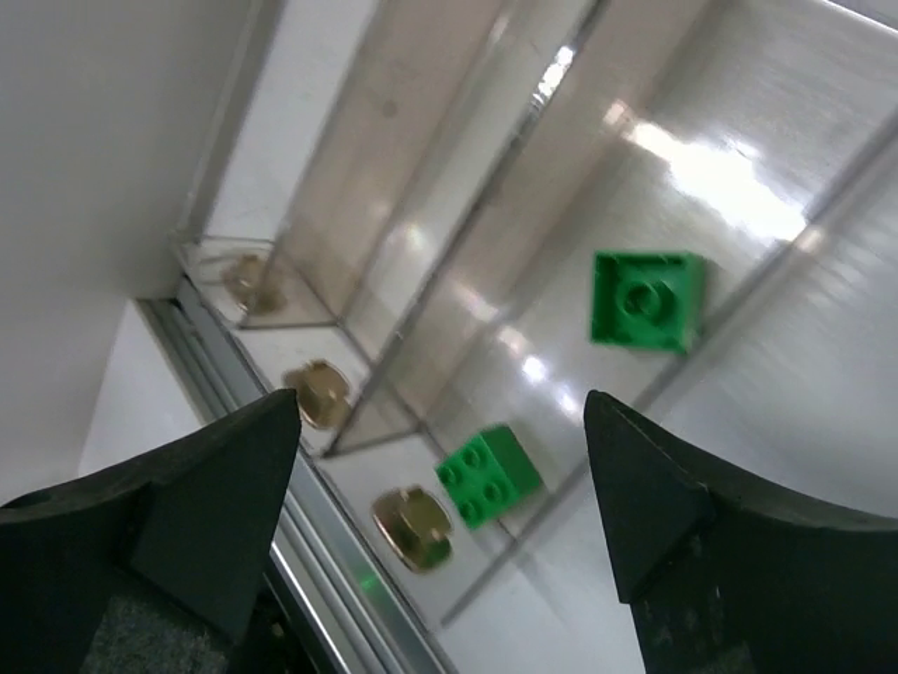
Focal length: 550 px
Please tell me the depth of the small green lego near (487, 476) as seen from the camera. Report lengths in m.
About 0.220 m from the camera.

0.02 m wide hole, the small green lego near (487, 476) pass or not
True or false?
false

